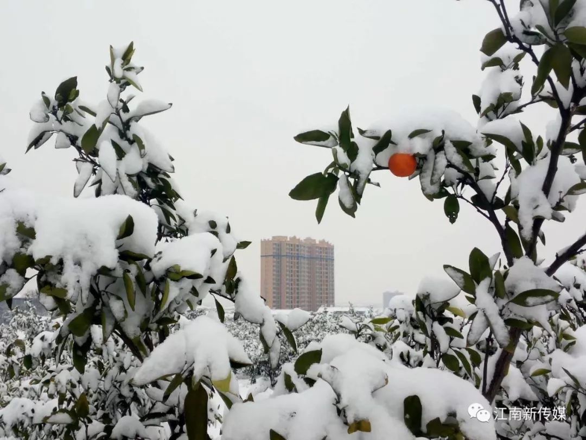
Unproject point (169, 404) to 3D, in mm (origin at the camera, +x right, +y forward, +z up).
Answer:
(-279, 910, -415)

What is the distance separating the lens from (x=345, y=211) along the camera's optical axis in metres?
0.76

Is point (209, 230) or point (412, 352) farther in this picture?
point (412, 352)

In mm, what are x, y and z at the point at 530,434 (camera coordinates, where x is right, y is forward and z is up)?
(722, 1229, -651)

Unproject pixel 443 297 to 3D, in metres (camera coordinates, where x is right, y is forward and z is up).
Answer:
(0.33, 0.88, -0.17)

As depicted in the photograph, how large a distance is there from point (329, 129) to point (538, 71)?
1.23ft

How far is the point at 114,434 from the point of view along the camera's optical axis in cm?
101

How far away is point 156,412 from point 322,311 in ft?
22.3

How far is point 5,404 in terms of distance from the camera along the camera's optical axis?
337 centimetres

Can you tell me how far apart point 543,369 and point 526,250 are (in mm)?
495

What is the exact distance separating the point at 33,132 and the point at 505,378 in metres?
1.54

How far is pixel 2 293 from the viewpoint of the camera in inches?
25.8

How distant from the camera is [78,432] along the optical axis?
1161 millimetres

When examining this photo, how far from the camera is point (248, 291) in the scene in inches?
40.3

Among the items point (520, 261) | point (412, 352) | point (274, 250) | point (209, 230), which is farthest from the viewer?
point (274, 250)

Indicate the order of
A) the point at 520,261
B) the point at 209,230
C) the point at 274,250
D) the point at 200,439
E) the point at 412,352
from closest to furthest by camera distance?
1. the point at 200,439
2. the point at 520,261
3. the point at 209,230
4. the point at 412,352
5. the point at 274,250

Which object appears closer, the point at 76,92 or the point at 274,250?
the point at 76,92

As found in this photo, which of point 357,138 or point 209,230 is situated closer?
point 357,138

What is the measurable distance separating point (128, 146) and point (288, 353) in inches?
268

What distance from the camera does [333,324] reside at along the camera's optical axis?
8.39 metres

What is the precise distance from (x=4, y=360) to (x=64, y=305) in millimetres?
3514

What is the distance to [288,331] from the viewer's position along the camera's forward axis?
1.07 metres

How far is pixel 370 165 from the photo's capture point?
745 millimetres
